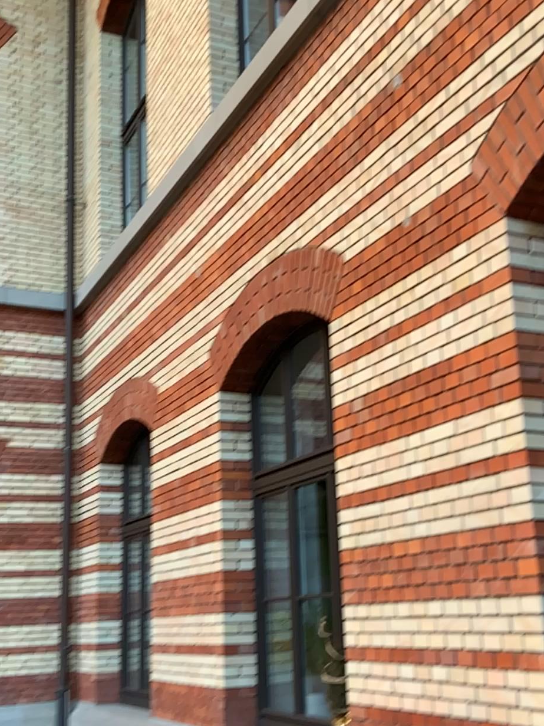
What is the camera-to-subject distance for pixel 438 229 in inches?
173

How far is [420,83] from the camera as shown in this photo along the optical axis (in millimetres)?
4614

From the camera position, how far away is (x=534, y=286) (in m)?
3.85

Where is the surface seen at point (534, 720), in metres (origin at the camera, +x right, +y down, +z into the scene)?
(1.00, 1.35, 3.45)

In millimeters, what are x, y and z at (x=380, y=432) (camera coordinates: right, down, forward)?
(539, 345, 4607)

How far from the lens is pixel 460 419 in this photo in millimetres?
4039

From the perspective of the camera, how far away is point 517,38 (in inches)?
155

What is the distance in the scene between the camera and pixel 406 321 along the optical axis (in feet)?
14.8

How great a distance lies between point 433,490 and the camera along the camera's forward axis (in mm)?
4147

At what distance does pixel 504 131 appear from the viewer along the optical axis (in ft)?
13.1

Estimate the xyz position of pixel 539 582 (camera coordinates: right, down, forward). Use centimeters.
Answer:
(104, 85, 354)

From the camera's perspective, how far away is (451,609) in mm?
3944
